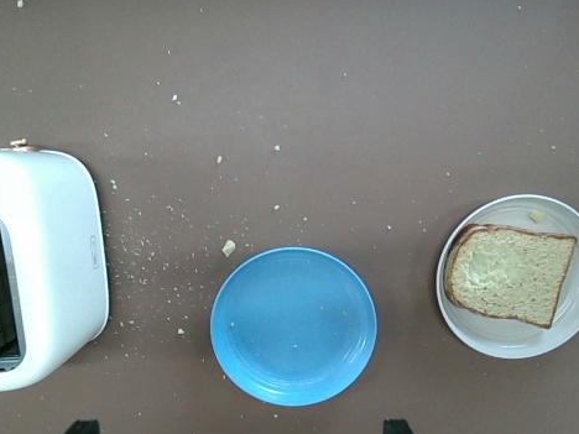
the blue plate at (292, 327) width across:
20 centimeters.
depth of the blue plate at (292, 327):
59 centimeters.
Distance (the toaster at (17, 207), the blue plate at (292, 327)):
33 centimeters.
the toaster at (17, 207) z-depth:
41 centimeters.
